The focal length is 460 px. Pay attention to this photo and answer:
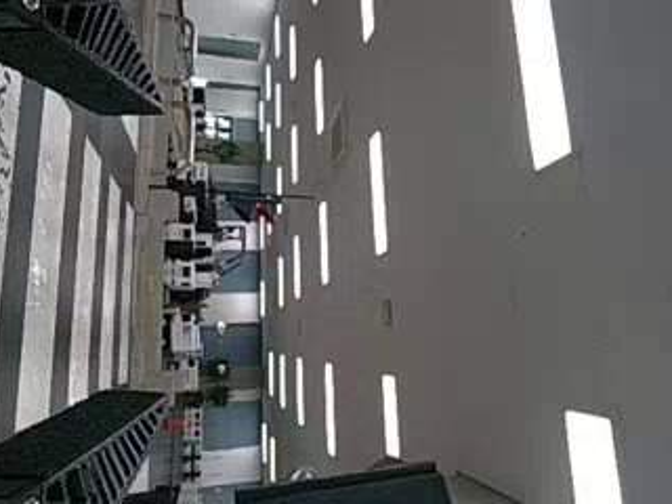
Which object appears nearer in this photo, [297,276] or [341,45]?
[341,45]

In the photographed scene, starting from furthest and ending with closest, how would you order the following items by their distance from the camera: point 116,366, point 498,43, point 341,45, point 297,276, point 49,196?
1. point 297,276
2. point 341,45
3. point 116,366
4. point 49,196
5. point 498,43

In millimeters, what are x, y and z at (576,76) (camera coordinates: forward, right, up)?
(2061, 1100, 803)

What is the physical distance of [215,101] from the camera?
42.661ft

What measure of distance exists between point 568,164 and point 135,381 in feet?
19.357

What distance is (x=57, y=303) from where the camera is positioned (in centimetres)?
327.2

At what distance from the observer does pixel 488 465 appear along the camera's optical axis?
274.1 cm

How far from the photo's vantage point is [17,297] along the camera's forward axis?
2615 millimetres

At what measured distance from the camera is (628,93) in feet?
5.853

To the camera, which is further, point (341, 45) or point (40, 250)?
point (341, 45)

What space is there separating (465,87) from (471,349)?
1.751 metres

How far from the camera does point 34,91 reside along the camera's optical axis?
279.8 centimetres

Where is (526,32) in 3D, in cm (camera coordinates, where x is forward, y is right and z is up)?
(241.1, 101.7, 117.6)

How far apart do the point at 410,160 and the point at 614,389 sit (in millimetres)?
2507

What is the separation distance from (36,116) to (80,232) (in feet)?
3.917

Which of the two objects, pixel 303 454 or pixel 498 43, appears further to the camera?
pixel 303 454

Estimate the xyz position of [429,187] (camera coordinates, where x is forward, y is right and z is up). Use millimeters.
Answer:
(3568, 732, 502)

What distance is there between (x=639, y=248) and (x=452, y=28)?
7.203ft

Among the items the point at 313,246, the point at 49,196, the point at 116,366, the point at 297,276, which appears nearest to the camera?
the point at 49,196

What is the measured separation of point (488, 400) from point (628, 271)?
1285 millimetres

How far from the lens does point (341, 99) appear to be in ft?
20.009

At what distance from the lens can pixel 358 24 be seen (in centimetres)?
548.1

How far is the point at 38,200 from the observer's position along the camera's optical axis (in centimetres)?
289.7
